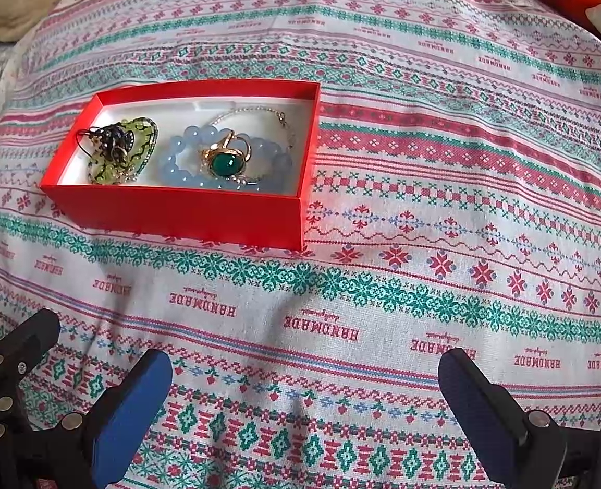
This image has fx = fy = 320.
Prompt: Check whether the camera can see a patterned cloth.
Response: yes

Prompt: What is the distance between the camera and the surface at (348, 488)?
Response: About 13.2 cm from the camera.

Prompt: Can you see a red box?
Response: yes

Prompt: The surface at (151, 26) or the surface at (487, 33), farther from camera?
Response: The surface at (151, 26) is further away.

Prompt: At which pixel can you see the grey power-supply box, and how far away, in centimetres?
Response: No grey power-supply box in view, so I can't say.

